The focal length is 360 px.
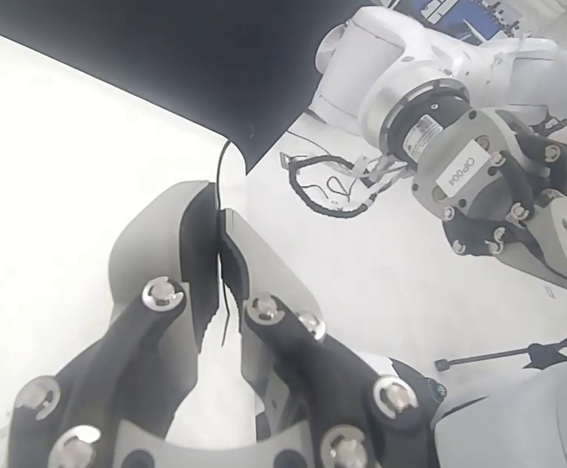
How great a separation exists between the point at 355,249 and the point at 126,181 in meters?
1.705

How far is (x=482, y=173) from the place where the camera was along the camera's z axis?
0.238m

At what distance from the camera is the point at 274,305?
9.2 centimetres

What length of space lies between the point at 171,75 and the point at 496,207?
0.747 metres

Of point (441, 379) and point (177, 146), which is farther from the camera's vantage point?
point (441, 379)

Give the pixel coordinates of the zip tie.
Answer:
(219, 169)

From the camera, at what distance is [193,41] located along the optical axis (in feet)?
2.383

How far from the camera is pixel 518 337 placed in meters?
2.667

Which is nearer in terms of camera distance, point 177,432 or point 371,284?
point 177,432

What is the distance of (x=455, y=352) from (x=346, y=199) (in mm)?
1007

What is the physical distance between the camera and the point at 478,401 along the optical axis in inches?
21.75

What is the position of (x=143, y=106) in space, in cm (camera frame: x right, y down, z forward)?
(-21.4, -19.9, 52.5)

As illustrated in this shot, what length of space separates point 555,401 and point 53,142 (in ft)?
2.207

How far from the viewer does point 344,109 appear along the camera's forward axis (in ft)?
1.144

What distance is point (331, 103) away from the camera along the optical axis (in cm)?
35.7

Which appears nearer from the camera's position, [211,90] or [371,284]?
[211,90]

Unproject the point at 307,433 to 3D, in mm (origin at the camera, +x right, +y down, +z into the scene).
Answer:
(4, 36, 68)

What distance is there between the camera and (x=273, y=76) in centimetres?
82.6
